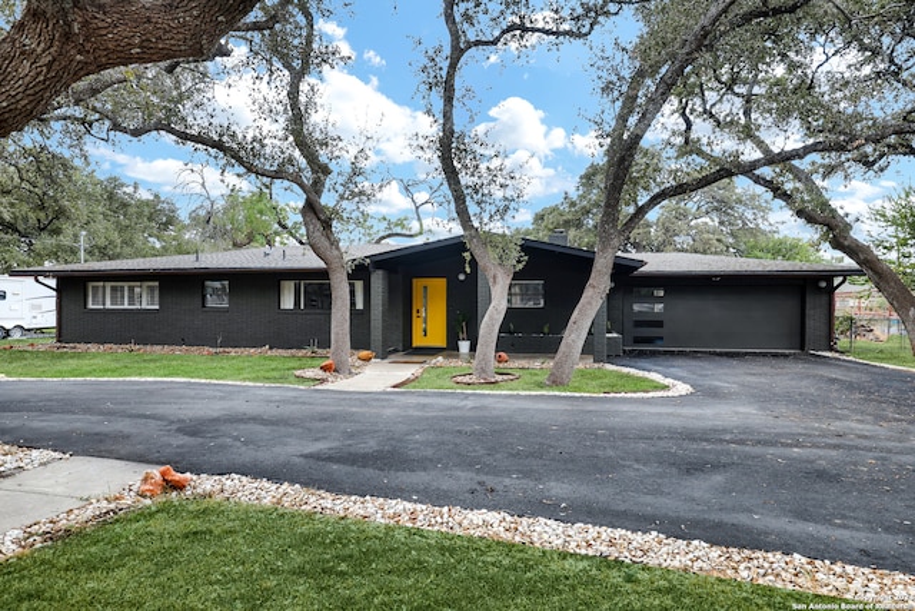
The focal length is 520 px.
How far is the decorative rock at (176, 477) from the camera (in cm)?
417.2
